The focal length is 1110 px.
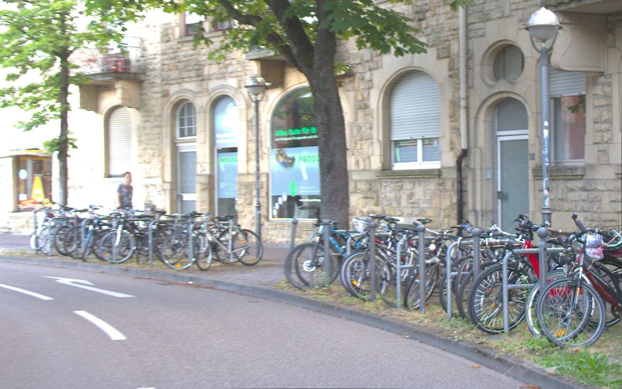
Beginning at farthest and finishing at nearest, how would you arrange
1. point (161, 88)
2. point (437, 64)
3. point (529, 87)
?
point (161, 88)
point (437, 64)
point (529, 87)

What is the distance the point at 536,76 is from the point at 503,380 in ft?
36.1

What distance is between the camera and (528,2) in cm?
1968

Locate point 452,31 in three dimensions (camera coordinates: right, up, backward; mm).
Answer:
(2783, 3071, -21584)

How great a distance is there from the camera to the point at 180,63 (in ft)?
96.6

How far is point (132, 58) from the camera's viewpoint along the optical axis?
30359 millimetres

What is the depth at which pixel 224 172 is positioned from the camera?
93.8 ft

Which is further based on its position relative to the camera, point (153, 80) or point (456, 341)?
point (153, 80)

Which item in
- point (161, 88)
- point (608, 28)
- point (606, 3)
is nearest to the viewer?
point (606, 3)

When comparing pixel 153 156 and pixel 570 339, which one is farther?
pixel 153 156

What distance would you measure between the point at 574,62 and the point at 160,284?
7.91 metres

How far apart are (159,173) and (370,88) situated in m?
8.35

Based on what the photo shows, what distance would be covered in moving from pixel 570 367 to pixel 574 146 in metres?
11.5

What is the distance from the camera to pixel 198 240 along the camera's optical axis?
20071mm

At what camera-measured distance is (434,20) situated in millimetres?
22042

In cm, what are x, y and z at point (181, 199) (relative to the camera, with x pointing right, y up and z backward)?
(-340, -23, -2968)

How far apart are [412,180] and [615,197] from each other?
5.58m

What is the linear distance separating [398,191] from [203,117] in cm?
785

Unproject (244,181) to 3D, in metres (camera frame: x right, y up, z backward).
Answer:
(-1.63, 0.24, -27.97)

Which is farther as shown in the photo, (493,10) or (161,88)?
(161,88)

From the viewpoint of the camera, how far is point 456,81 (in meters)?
21.4

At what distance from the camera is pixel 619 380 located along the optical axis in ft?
27.9

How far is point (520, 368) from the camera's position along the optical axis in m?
9.28
